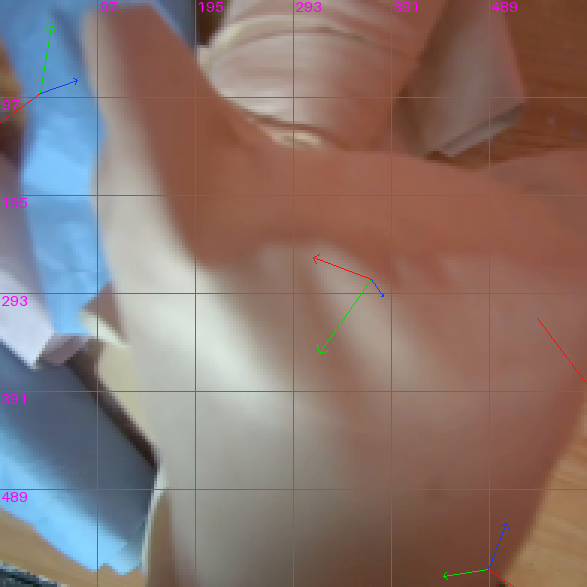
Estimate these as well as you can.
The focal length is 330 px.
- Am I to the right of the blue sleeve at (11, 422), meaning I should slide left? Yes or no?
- Yes
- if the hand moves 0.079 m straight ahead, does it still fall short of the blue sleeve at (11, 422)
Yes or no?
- No
